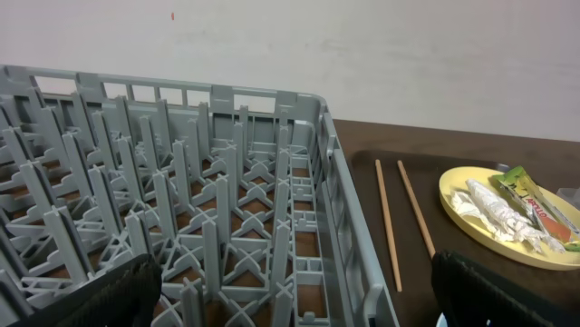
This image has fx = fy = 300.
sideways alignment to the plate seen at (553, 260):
right: 11.4 in
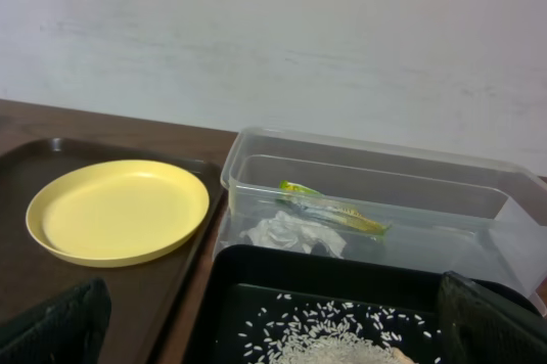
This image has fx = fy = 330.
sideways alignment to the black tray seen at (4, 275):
left: 9.1 in
